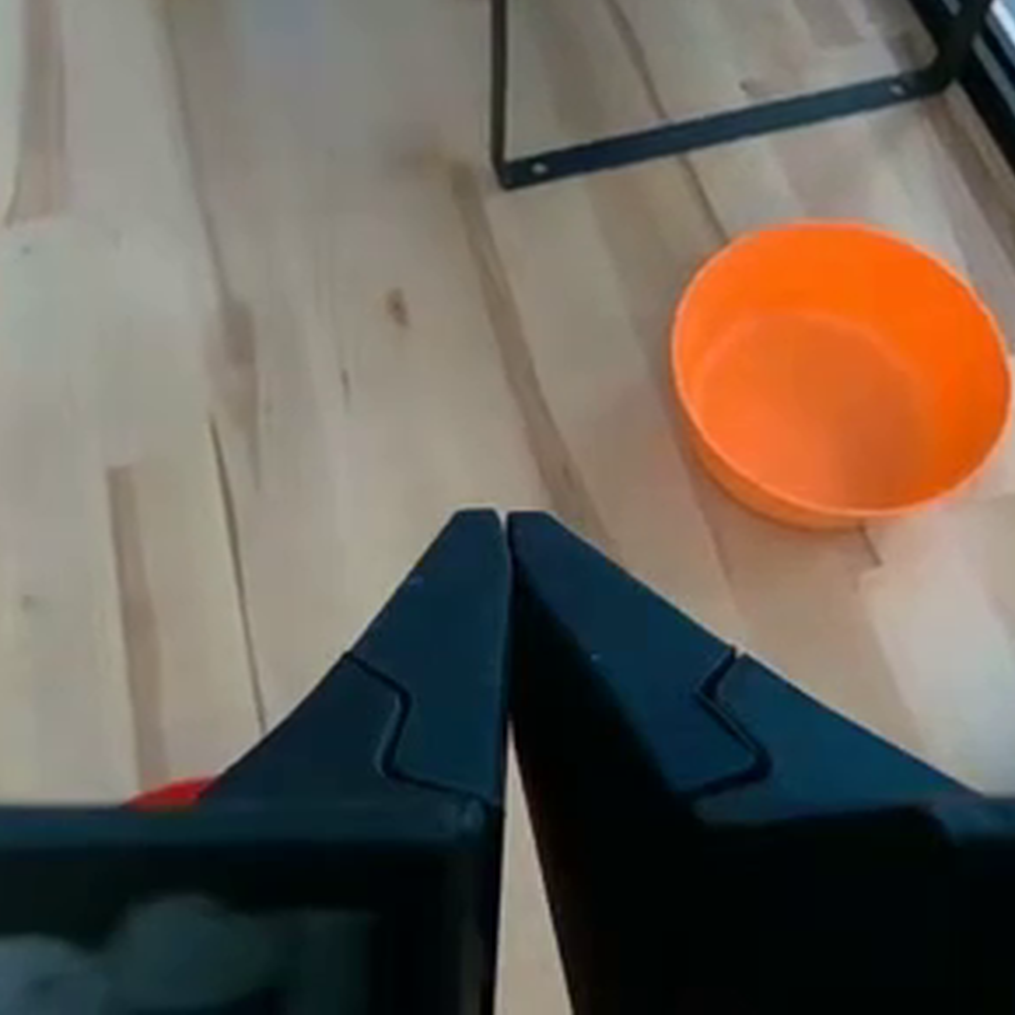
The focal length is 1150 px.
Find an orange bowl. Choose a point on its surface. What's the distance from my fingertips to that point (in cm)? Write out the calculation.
Where the fingertips would meet: at (527, 572), depth ≈ 10.9 cm
Orange bowl: at (838, 351), depth ≈ 45.4 cm
Forward = object depth - fingertip depth = 45.4 - 10.9 = 34.5 cm
Right of the fingertips ≈ 15.7 cm
Down from the fingertips ≈ -2.9 cm
Total distance = sqrt(forward^2 + right^2 + down^2) = sqrt(34.5^2 + 15.7^2 + (-2.9)^2) = 38.0 cm
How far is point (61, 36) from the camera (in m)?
0.562
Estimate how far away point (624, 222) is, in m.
0.495
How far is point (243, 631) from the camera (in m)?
0.417
